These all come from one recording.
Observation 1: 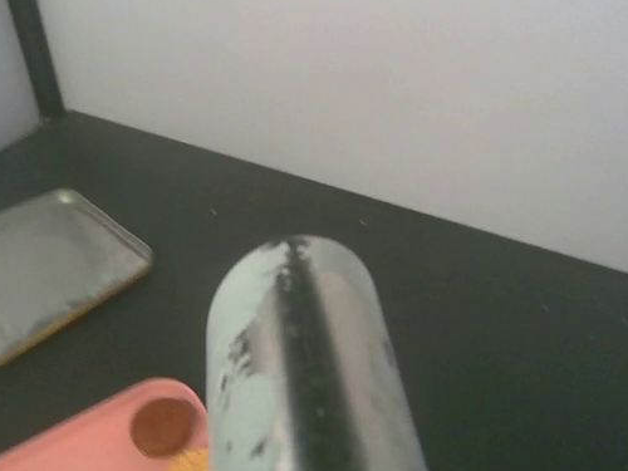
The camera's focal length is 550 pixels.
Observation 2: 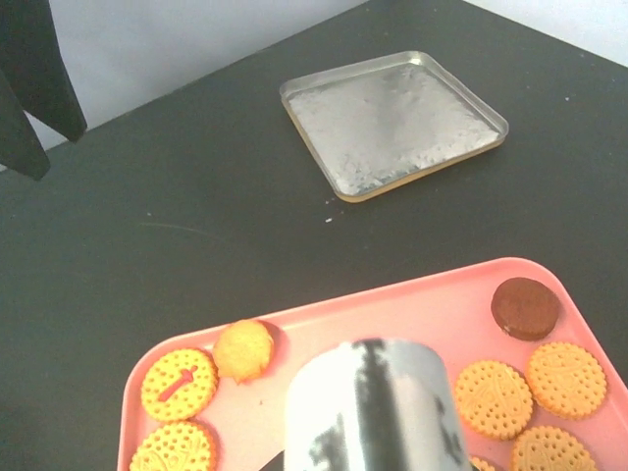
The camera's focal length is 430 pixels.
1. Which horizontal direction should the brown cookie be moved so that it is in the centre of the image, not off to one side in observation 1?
Right.
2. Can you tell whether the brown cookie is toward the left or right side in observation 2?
Right.
